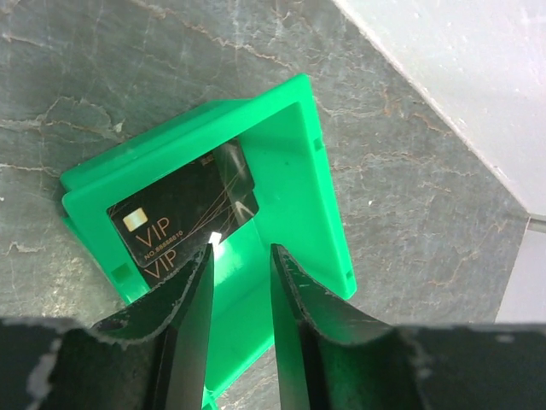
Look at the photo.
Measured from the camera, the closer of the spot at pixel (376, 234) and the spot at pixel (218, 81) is the spot at pixel (218, 81).
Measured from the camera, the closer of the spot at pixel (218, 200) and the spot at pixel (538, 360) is the spot at pixel (538, 360).
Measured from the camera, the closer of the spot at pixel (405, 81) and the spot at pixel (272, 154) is the spot at pixel (272, 154).
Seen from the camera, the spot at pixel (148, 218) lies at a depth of 189 mm.
